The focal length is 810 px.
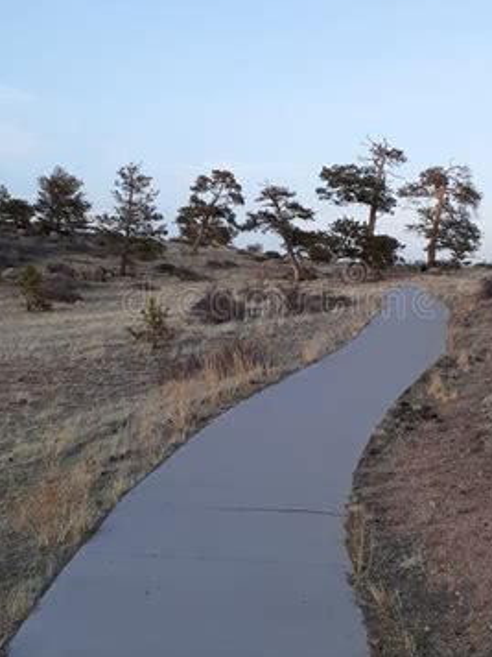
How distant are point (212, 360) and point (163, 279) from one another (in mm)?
27603

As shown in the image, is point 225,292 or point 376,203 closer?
point 225,292

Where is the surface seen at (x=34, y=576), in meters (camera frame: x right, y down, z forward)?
(-1.46, 1.71, 5.74)

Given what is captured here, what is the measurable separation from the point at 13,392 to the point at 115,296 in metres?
20.6

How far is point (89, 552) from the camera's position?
6009mm

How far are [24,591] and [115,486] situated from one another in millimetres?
2275

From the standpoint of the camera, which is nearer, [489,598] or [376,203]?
[489,598]

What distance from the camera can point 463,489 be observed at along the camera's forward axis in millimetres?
7479

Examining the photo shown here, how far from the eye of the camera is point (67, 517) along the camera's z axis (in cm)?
680

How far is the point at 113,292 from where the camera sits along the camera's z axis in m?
35.8

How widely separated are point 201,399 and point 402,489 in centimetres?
460

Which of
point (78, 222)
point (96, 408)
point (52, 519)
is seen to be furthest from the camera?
point (78, 222)

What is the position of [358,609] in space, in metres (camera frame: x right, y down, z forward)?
(0.71, 1.76, 5.12)

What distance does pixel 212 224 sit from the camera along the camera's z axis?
52.5m

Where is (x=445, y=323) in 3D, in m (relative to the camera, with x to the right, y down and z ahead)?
(4.96, -0.12, 19.82)

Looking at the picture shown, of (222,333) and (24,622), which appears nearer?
(24,622)

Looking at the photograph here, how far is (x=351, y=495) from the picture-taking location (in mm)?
7493

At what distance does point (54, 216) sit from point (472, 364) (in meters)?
45.4

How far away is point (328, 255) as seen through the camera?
40.8 m

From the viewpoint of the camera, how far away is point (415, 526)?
675cm

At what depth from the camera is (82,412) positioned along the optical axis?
12.3m

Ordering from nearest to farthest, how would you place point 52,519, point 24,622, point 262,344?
point 24,622 → point 52,519 → point 262,344

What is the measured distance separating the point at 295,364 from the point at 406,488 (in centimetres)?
716
